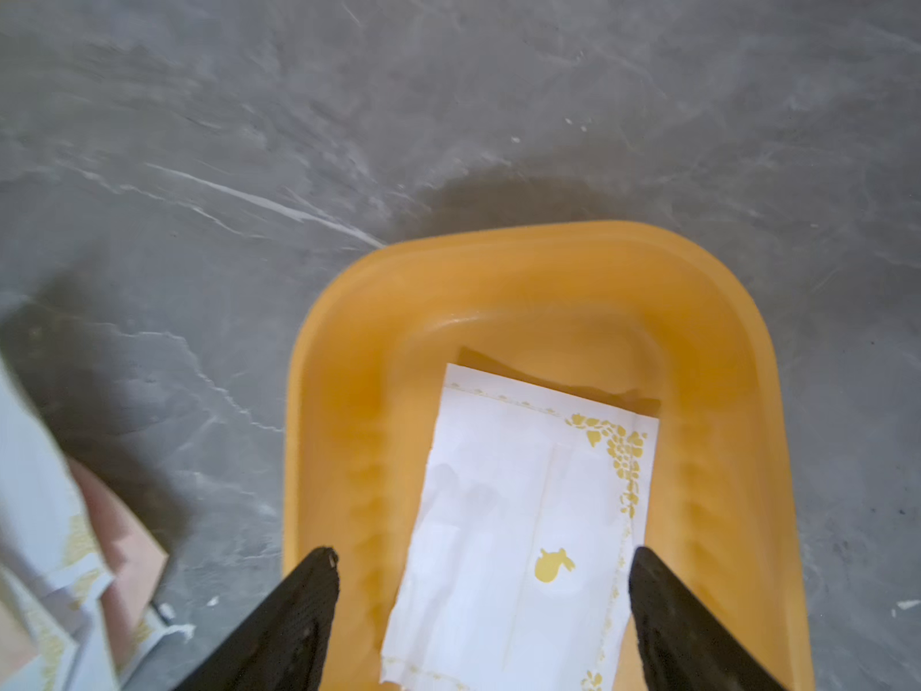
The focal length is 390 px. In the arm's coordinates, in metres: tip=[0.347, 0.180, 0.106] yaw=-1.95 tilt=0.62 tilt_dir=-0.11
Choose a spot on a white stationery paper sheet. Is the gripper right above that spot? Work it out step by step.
White stationery paper sheet: pixel (512, 603)
Where the gripper would land: (511, 489)
Offset right in the picture ≈ 0.000 m
Offset up in the picture ≈ -0.048 m
Picture right, in the arm's axes = (cos(yaw), sin(yaw)) = (cos(-1.95), sin(-1.95)) = (-0.370, -0.929)
Picture up, in the arm's axes = (-sin(yaw), cos(yaw)) = (0.929, -0.370)
Move = offset right * picture right + offset up * picture up = 0.000 * (-0.370, -0.929) + (-0.048) * (0.929, -0.370) = (-0.045, 0.018) m
Goal = tip + move = (0.347, 0.180) + (-0.045, 0.018) = (0.302, 0.198) m
Distance to move = sqrt((-0.045)^2 + 0.018^2) = 0.048 m
Lined up (within 0.02 m)? 0.048 >= 0.02, so no
